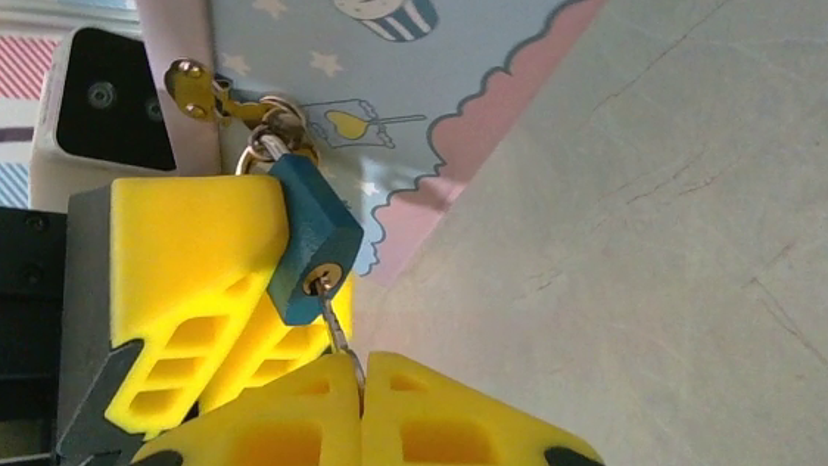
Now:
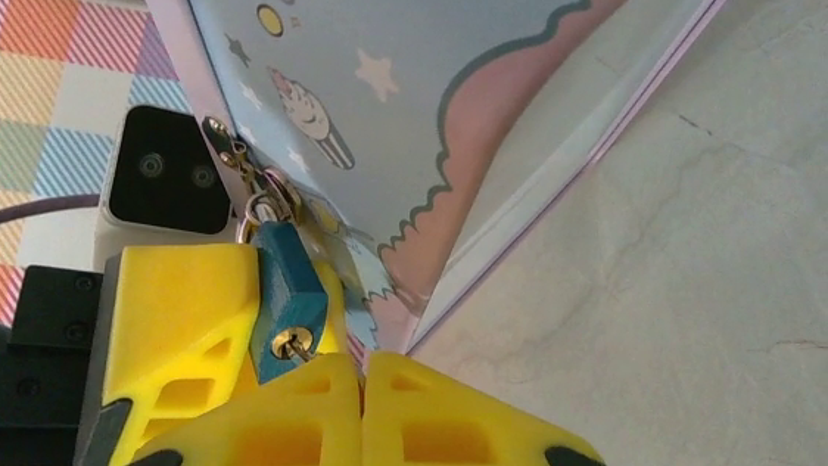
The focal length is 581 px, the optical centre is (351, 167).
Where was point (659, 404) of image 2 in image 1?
[530, 217]
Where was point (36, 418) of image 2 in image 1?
moved
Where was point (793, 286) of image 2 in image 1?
[599, 65]
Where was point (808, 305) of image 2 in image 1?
[609, 73]
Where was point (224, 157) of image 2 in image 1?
moved
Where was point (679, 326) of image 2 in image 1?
[536, 145]
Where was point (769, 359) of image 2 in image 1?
[593, 129]
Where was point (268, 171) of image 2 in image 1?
moved
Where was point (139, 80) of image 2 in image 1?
hidden
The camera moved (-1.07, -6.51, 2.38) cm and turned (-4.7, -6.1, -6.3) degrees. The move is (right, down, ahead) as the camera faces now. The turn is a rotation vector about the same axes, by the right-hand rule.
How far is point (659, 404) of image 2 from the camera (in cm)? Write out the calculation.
In image 1: (530, 217)
Lens distortion: small
Corrected for the turn = (530, 217) rotated by (4.7, 6.1, 6.3) degrees = (595, 194)
Parallax in y = 194 − 404 = -210 px
Pixels from centre = 194 − 167 = 27 px
Depth = (focal length × move down − pixels from centre × move ahead) / parallax = (581 × (-6.51) − 27 × 2.38) / (-210) = (-3782.31 − 64.26) / (-210) = -3846.57 / (-210) = 18.3 cm
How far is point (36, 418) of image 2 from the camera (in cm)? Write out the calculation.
In image 1: it moved, so can't triangulate
Depth by eye ≈ 15.3 cm
